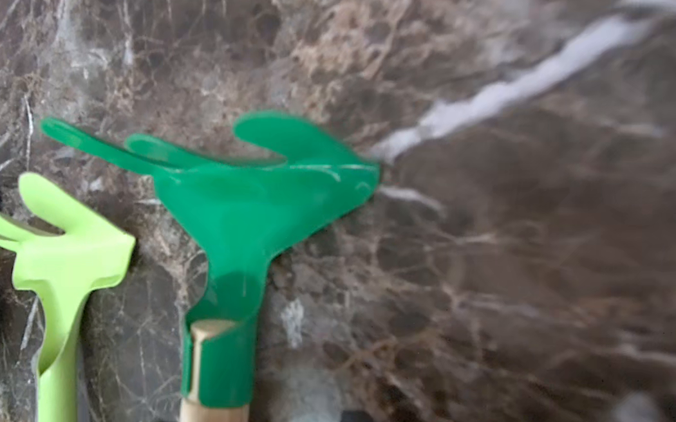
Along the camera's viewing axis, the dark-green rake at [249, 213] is 4.4 inches out.
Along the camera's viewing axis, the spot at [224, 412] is 4.0 inches out.
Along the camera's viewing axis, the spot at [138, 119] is 5.3 inches out.
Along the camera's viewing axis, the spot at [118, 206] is 5.5 inches out.
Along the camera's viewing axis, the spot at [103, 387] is 5.7 inches out.
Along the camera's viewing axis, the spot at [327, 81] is 4.3 inches out.
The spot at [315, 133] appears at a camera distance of 4.2 inches.
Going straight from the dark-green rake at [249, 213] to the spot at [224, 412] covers 1.8 inches.
